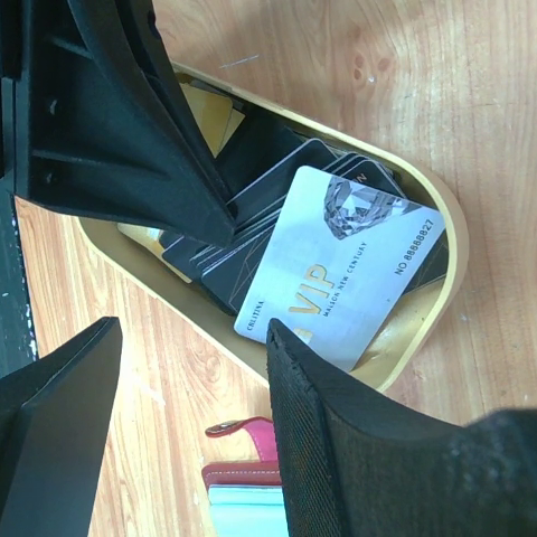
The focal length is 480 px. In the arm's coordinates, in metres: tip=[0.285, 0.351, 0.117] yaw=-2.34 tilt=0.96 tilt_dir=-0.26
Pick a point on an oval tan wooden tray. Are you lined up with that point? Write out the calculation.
Oval tan wooden tray: pixel (187, 304)
Spot straight below the gripper: (284, 303)
Gap right in the picture: about -0.047 m
Gap up in the picture: about -0.004 m
Picture right, in the arm's axes = (cos(yaw), sin(yaw)) = (cos(-2.34), sin(-2.34)) = (-0.696, -0.718)
Picture up, in the arm's axes = (-sin(yaw), cos(yaw)) = (0.718, -0.696)
Move = gap right * picture right + gap up * picture up = -0.047 * (-0.696, -0.718) + (-0.004) * (0.718, -0.696) = (0.030, 0.037) m
Goal = tip + move = (0.285, 0.351) + (0.030, 0.037) = (0.315, 0.388) m
Length of the move = sqrt(0.030^2 + 0.037^2) = 0.048 m
Lined up (within 0.02 m)? 0.048 >= 0.02, so no
